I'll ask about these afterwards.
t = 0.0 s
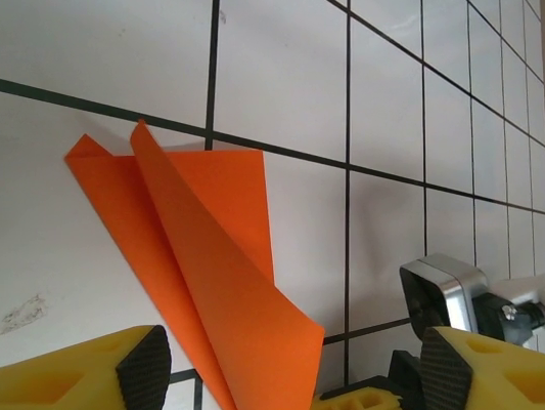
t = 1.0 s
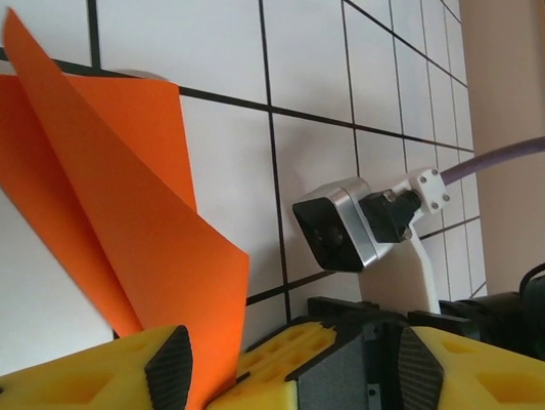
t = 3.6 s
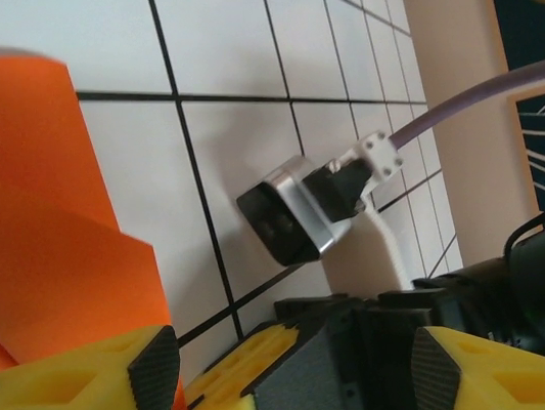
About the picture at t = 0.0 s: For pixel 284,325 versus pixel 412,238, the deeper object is pixel 412,238.
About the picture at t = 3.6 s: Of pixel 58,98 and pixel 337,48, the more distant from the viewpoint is pixel 337,48.
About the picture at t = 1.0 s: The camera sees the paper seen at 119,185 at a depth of 133 millimeters.
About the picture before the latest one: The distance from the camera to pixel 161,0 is 173 millimeters.
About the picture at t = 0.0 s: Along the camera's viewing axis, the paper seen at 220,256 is 142 millimeters out.
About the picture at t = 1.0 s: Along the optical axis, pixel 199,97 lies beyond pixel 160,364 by 108 millimeters.
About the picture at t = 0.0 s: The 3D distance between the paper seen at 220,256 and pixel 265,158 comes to 72 millimeters.
